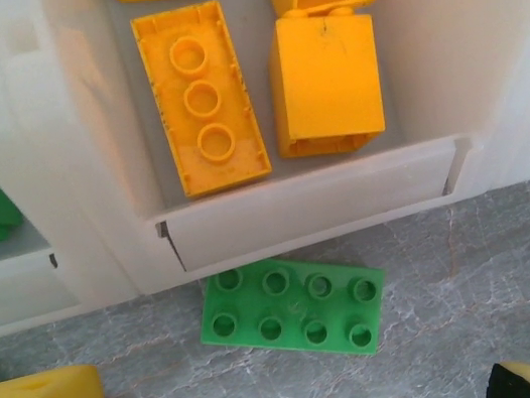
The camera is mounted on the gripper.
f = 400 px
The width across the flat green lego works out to 0.031 meters.
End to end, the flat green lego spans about 0.063 meters.
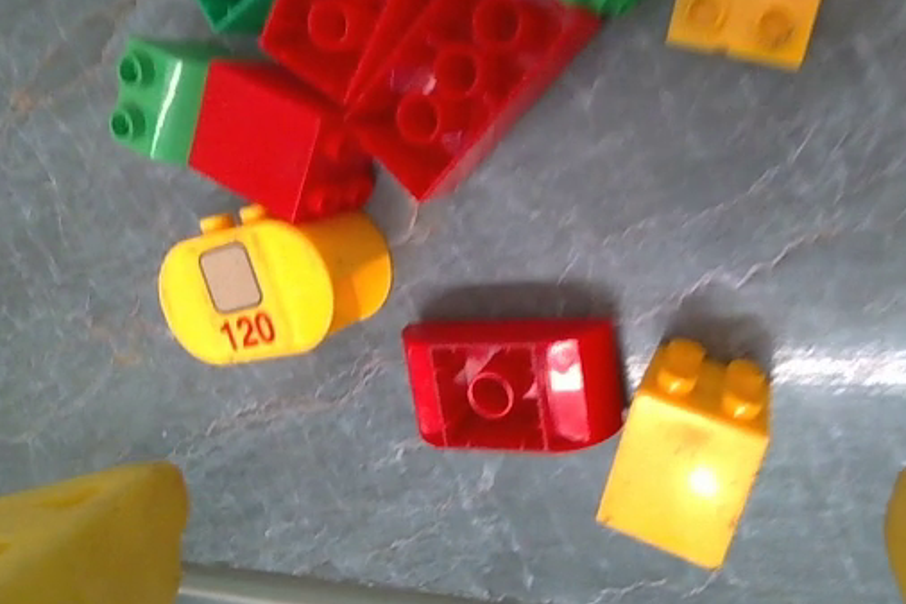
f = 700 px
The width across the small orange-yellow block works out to 0.032 meters.
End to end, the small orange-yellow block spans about 0.049 meters.
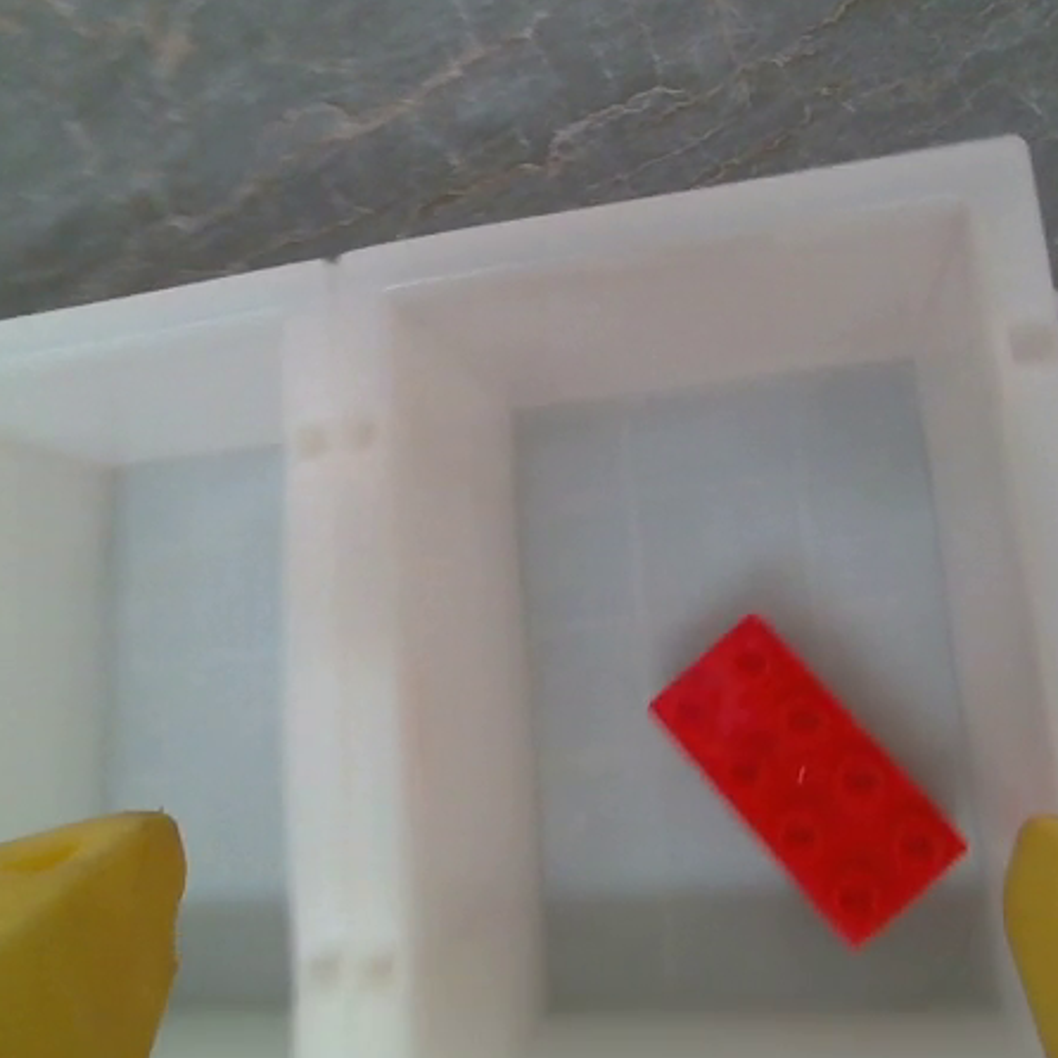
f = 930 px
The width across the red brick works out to 0.031 meters.
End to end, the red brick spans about 0.064 meters.
